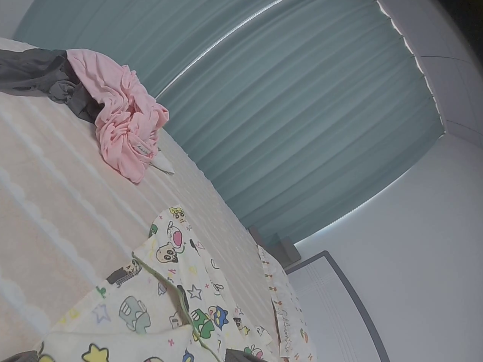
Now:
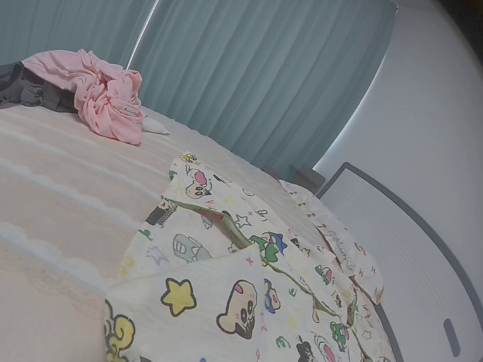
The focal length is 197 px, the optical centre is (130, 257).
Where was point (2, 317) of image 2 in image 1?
out of view
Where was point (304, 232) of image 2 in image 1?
[257, 307]
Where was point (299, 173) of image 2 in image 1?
[280, 243]
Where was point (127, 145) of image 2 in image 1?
[126, 181]
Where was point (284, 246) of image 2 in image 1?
[225, 321]
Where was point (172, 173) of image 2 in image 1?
[154, 228]
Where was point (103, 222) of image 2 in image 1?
[69, 273]
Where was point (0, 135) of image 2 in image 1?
[11, 134]
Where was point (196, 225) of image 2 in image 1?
[150, 290]
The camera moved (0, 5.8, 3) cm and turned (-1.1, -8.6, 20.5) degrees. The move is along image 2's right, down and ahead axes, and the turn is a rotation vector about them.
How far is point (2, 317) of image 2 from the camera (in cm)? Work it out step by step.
In image 1: out of view, so can't triangulate
Depth ≈ 8.8 cm
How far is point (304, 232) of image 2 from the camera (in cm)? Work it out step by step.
In image 1: (257, 307)
Lens distortion: too large to triangulate
Depth ≈ 49.1 cm
